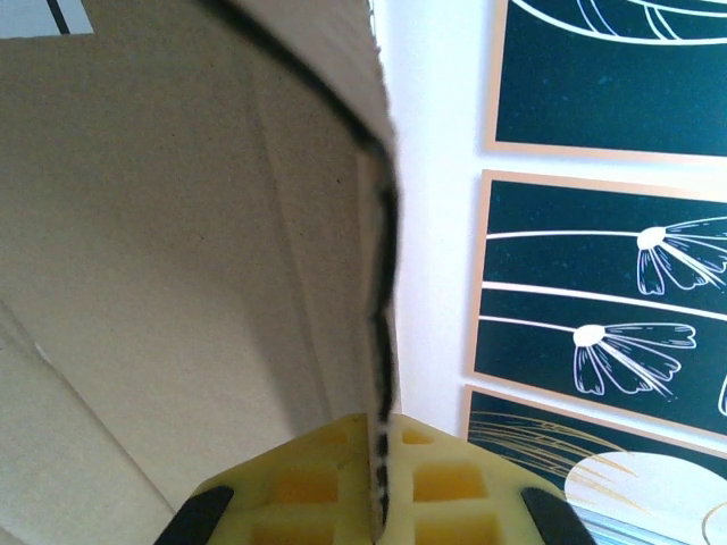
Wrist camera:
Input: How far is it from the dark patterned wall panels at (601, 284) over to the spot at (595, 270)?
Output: 0.020 metres
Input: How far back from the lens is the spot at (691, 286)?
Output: 0.468 metres
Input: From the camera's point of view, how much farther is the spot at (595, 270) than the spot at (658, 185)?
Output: 0.074 metres
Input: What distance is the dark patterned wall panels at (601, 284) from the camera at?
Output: 0.508 metres
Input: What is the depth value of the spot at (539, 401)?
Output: 0.651 metres
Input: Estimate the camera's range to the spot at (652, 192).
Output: 0.432 metres
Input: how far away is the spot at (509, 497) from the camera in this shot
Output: 0.061 metres
